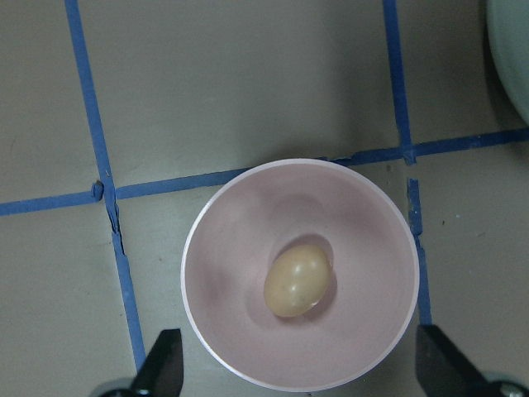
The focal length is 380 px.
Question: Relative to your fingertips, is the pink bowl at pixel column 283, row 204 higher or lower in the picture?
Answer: higher

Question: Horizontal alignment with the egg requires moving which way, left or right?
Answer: right

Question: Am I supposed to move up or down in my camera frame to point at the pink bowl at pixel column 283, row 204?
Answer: up

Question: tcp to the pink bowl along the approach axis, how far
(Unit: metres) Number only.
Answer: 0.137

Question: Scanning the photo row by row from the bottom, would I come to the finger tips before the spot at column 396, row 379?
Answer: no

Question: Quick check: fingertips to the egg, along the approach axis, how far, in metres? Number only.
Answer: 0.109

